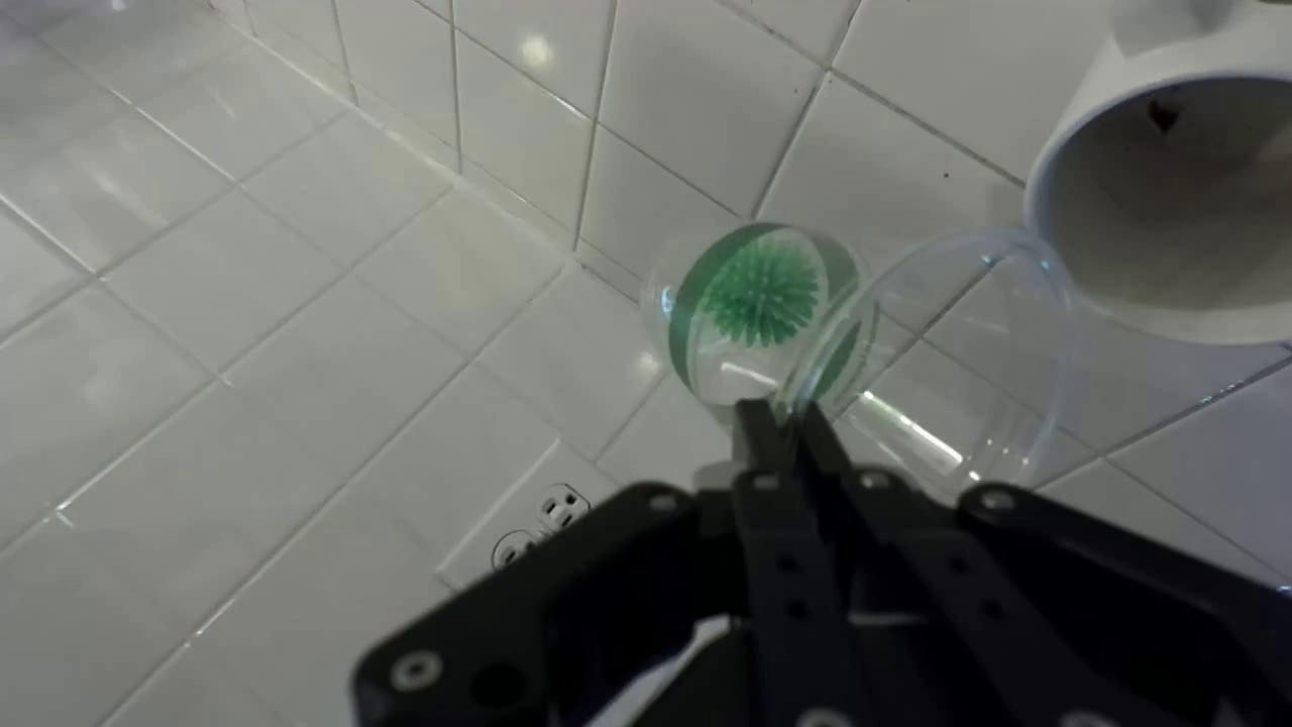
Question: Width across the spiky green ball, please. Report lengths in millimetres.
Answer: ~30 mm.

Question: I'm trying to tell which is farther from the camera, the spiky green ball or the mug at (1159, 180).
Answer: The mug.

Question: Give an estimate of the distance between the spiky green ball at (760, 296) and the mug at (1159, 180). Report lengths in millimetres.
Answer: ~162 mm.

